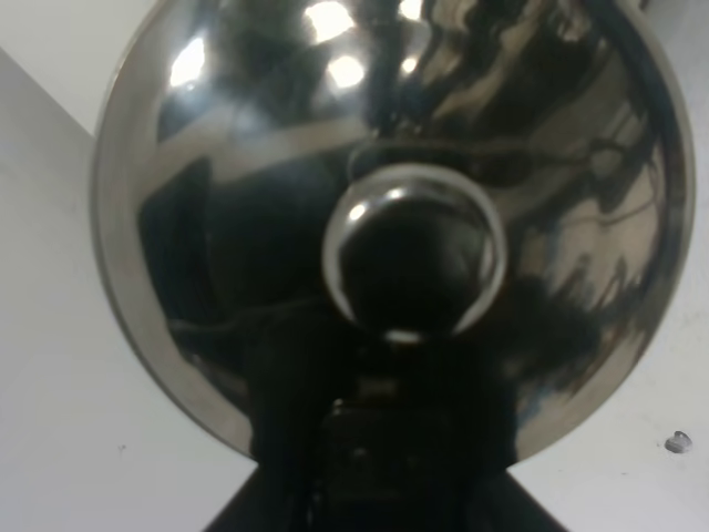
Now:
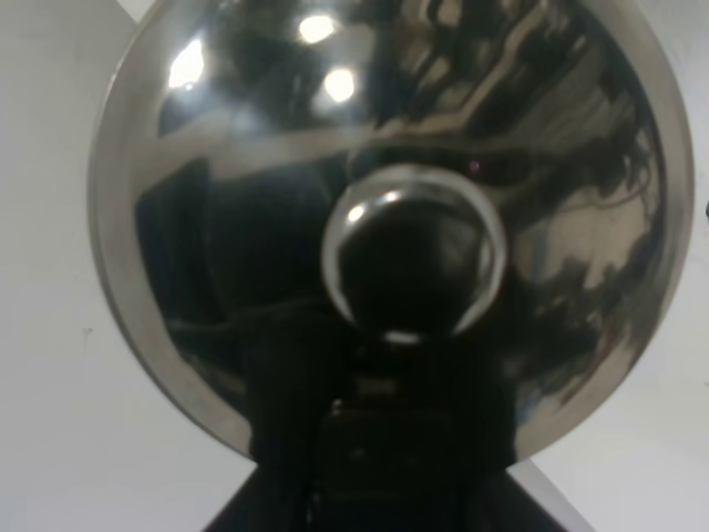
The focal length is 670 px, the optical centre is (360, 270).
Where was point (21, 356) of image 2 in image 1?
[76, 465]
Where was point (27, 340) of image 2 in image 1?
[80, 452]
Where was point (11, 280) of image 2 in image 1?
[68, 404]
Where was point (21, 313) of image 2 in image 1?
[76, 430]
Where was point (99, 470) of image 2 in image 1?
out of view
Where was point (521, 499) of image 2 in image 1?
on the gripper
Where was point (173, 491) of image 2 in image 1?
out of view
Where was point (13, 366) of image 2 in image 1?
[69, 474]
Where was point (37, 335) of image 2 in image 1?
[88, 447]
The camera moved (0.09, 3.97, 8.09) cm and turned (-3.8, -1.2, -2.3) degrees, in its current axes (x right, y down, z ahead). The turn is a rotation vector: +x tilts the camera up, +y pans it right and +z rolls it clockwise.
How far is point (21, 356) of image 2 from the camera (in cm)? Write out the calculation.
In image 1: (76, 465)
Lens distortion: small
Without the rotation = (76, 465) rotated by (3.8, 1.2, 2.3) degrees = (90, 405)
Disparity in x = 90 − 21 = 69 px
Pixels from centre = 90 − 360 = -270 px
Depth = (focal length × move right − pixels from centre × move ahead) / disparity = (670 × 0.09 − (-270) × 8.09) / 69 = (60.3 − (-2184.3)) / 69 = 2244.6 / 69 = 32.5 cm
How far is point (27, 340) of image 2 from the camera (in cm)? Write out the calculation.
In image 1: (80, 452)
Lens distortion: small
Without the rotation = (80, 452) rotated by (3.8, 1.2, 2.3) degrees = (94, 393)
Disparity in x = 94 − 27 = 67 px
Pixels from centre = 94 − 360 = -266 px
Depth = (focal length × move right − pixels from centre × move ahead) / disparity = (670 × 0.09 − (-266) × 8.09) / 67 = (60.3 − (-2151.94)) / 67 = 2212.24 / 67 = 33.0 cm
